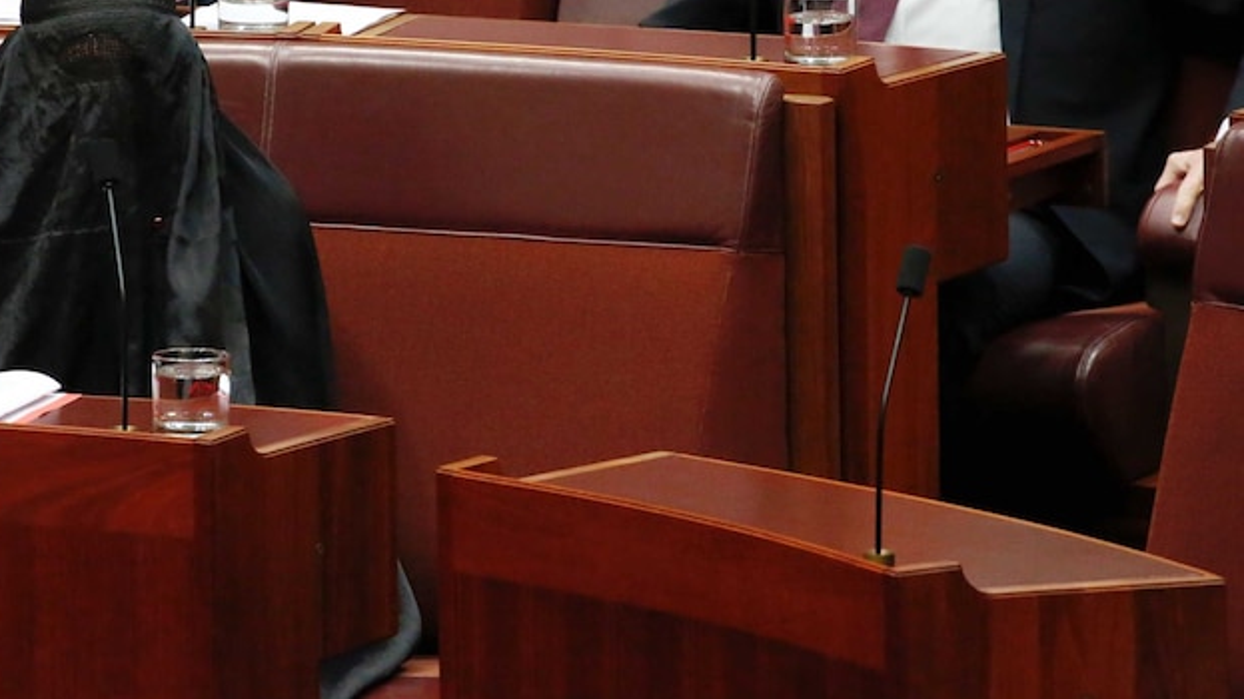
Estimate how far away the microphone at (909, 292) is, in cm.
1883.1
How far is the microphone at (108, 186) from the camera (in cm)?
1900.8
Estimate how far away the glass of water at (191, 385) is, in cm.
1896.8
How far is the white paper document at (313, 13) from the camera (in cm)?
1963.9
